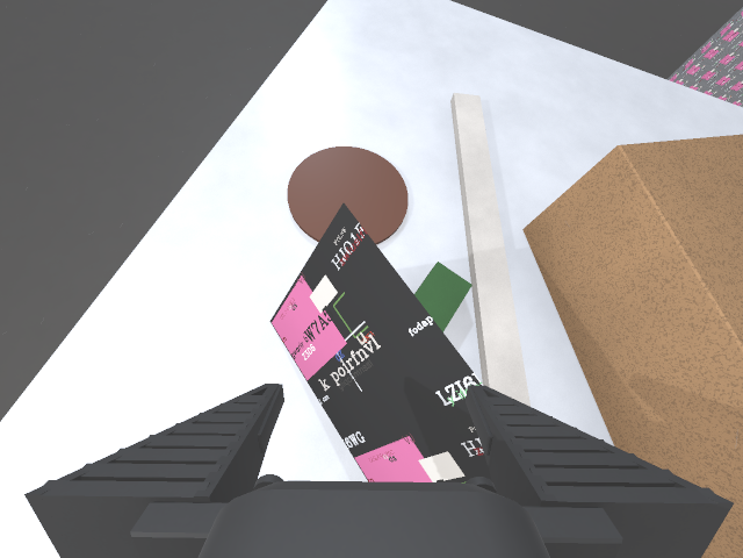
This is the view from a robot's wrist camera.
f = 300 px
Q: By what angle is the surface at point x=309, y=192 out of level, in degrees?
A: 0
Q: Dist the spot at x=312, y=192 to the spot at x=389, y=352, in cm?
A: 15.6
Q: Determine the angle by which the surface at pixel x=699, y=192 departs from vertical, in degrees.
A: 90
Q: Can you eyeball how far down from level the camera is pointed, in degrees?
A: 68
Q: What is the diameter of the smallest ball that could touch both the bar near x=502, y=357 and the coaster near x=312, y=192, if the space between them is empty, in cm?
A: 4.8
